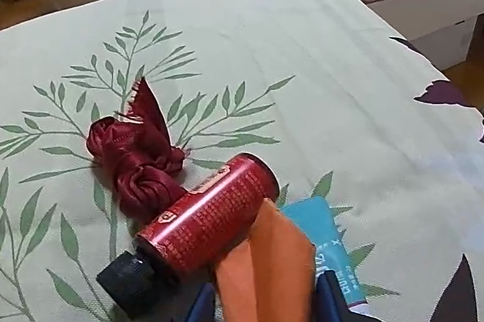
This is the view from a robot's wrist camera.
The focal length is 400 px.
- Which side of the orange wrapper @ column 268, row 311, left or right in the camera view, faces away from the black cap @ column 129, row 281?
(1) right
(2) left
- 1
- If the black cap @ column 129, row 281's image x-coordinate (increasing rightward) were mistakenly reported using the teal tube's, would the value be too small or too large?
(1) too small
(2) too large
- 2
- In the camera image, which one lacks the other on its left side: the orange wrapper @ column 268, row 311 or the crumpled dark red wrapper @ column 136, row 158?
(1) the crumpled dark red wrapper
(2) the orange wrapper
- 1
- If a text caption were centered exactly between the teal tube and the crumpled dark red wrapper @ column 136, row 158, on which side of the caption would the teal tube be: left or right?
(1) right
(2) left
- 1
